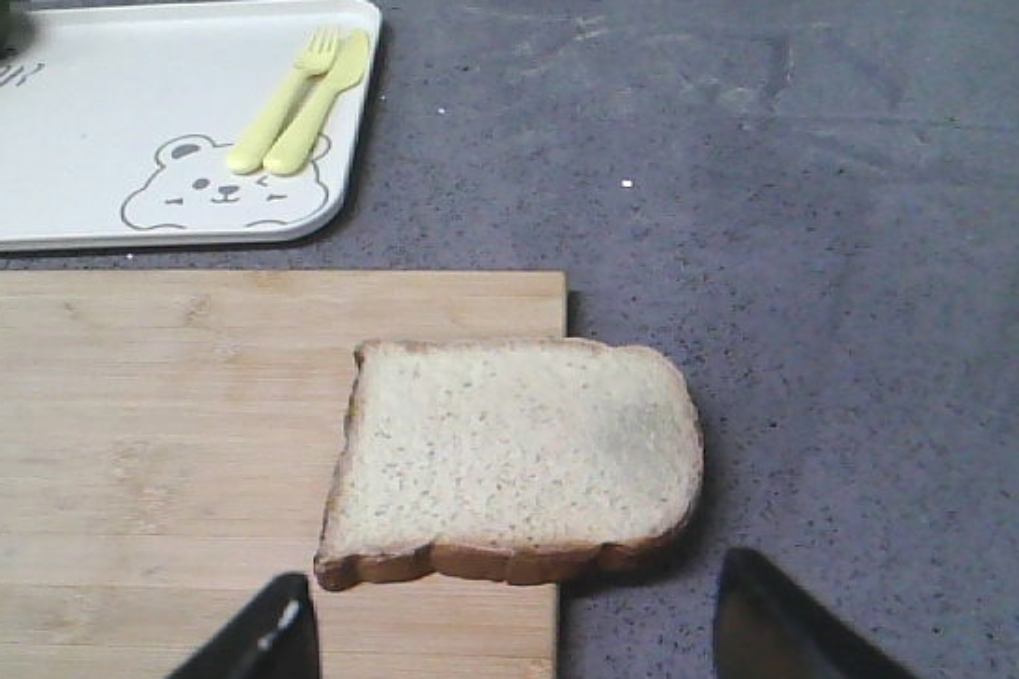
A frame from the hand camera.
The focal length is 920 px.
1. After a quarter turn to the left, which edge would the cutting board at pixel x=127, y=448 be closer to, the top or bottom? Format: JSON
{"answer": "bottom"}
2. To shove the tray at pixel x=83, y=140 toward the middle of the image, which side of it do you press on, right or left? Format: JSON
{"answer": "left"}
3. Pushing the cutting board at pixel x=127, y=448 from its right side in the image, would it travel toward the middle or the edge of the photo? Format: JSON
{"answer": "the edge"}
